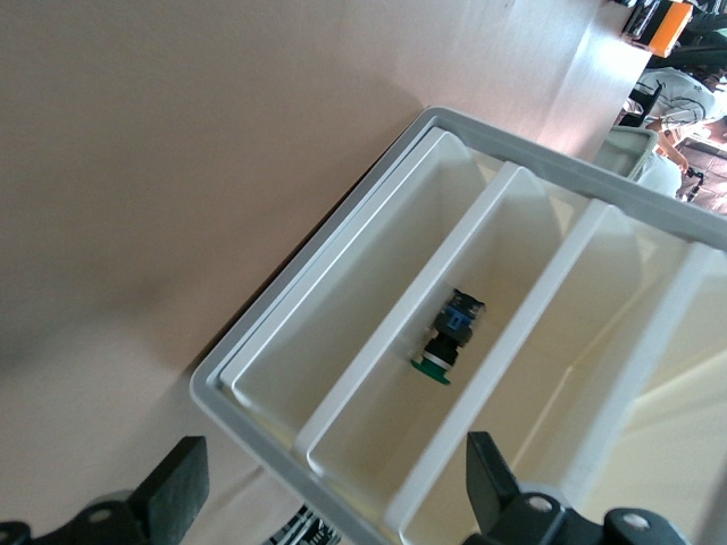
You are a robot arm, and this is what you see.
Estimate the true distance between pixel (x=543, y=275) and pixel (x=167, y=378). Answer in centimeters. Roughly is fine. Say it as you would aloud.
twenty-four centimetres
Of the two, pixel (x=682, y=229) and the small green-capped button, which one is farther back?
the small green-capped button
